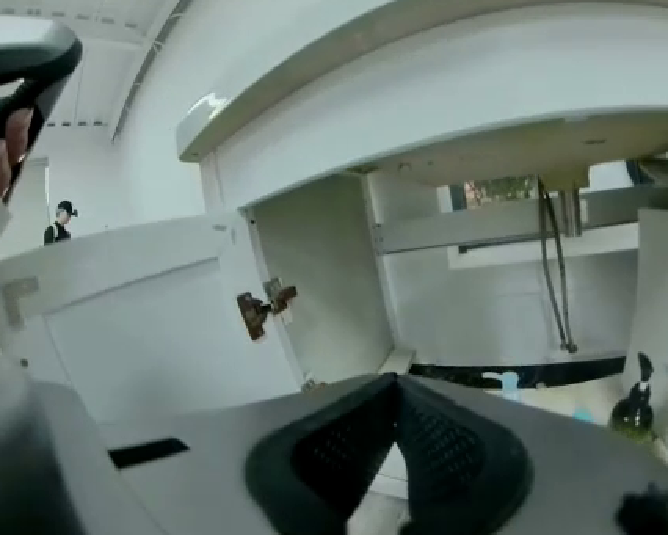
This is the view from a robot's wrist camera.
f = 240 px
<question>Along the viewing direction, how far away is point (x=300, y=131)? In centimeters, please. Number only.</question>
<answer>21.1</answer>
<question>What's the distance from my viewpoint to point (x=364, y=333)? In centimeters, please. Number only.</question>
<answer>56.6</answer>
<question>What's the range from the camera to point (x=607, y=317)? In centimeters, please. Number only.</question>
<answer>35.5</answer>
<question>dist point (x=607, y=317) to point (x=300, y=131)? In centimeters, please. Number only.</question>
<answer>80.9</answer>
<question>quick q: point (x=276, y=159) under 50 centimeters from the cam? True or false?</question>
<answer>true</answer>
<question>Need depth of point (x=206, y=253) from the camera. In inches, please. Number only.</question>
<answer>10.5</answer>
